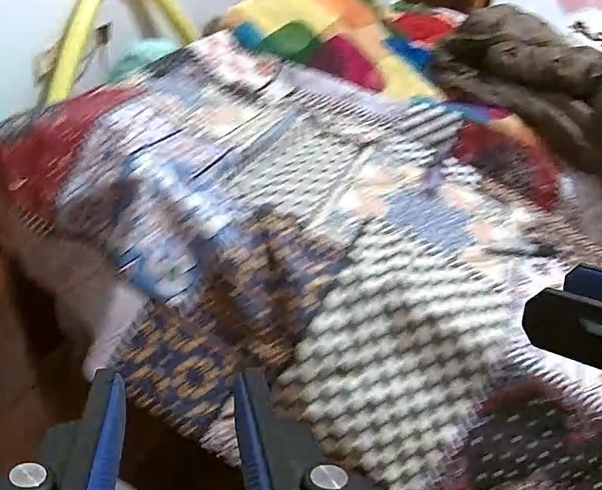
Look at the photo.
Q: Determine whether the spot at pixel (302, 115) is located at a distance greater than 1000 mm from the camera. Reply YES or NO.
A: NO.
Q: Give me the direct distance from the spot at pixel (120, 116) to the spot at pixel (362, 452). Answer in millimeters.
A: 437
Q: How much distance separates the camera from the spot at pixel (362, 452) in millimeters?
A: 446
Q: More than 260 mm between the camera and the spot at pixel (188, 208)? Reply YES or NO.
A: YES.
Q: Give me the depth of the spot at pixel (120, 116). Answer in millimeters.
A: 502
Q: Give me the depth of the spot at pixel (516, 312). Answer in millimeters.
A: 505
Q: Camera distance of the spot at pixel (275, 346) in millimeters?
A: 474
